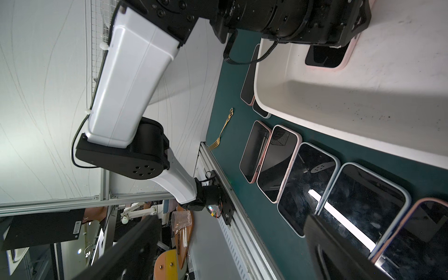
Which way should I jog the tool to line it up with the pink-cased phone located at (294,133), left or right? Right
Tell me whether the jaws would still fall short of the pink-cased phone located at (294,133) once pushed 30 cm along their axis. No
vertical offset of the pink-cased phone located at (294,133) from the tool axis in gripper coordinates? Down: 4.5 cm
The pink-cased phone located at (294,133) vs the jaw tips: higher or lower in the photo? Higher
